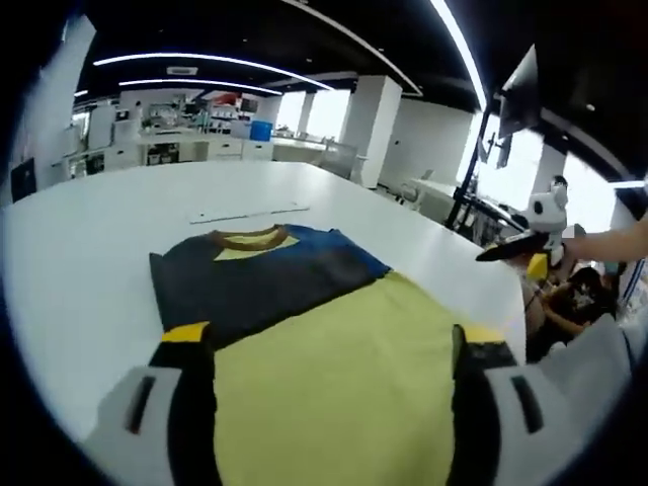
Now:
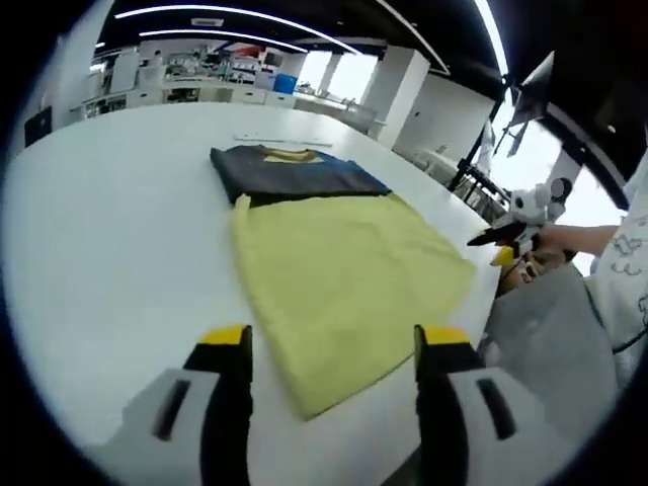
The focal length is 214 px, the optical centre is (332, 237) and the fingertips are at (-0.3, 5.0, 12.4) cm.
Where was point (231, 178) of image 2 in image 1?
[167, 303]
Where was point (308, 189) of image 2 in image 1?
[277, 307]
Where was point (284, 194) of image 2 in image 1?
[243, 326]
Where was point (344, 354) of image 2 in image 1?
out of view
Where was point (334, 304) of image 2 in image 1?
out of view
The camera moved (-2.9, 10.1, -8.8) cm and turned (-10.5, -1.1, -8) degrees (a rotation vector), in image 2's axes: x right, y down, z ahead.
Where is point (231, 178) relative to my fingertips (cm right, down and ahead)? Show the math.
In image 1: (167, 303)
Lens distortion: too large to triangulate
Depth ≈ 27.0 cm
Right of the camera ≈ -14.2 cm
Down from the camera ≈ -8.3 cm
Offset = (right, down, depth) - fingertips = (-14.2, -8.3, 27.0) - (-0.3, 5.0, 12.4) = (-13.9, -13.3, 14.6) cm
Would the fingertips close on that exact spot? no
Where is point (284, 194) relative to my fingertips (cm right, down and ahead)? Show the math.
In image 1: (243, 326)
Lens distortion: too large to triangulate
Depth ≈ 29.0 cm
Right of the camera ≈ -6.7 cm
Down from the camera ≈ -6.0 cm
Offset = (right, down, depth) - fingertips = (-6.7, -6.0, 29.0) - (-0.3, 5.0, 12.4) = (-6.4, -11.0, 16.6) cm
Would the fingertips close on that exact spot? no
